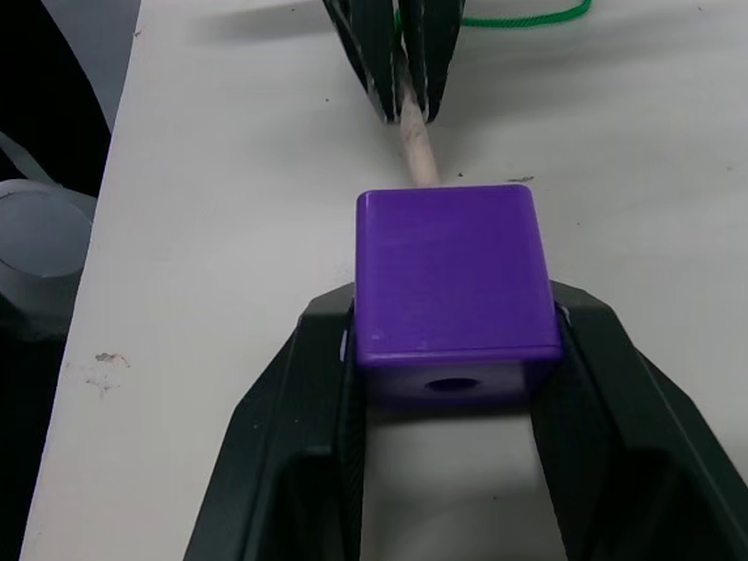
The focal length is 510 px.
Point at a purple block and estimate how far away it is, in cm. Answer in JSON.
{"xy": [458, 327], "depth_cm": 7.1}
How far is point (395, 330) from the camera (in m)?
0.071
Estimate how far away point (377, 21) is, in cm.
9.2
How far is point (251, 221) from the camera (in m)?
0.116
